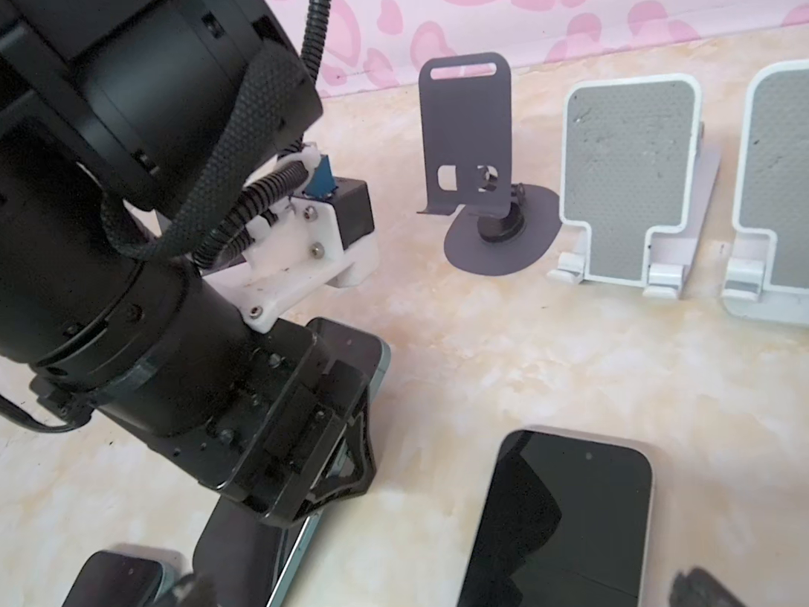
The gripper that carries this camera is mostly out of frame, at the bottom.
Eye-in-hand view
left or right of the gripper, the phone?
Looks like left.
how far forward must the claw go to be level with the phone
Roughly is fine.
4 inches in the pointing direction.
